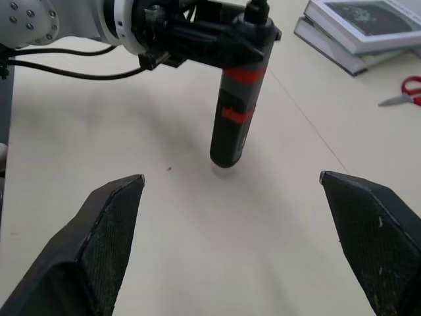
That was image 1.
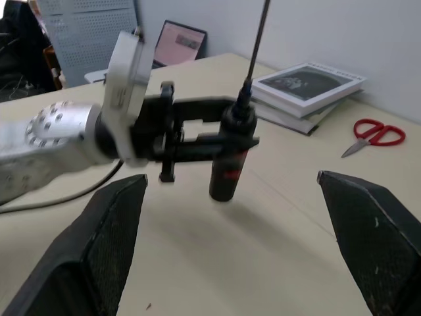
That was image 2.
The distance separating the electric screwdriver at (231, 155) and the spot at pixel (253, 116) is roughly 3.7 centimeters.
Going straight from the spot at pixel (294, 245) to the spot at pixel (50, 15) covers 144.1 centimeters.
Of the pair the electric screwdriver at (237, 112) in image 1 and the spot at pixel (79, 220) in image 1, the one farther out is the electric screwdriver at (237, 112) in image 1.
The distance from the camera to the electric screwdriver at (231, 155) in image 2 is 21.9 centimeters.
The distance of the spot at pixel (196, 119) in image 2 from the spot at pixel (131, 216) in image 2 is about 16.6 centimeters.
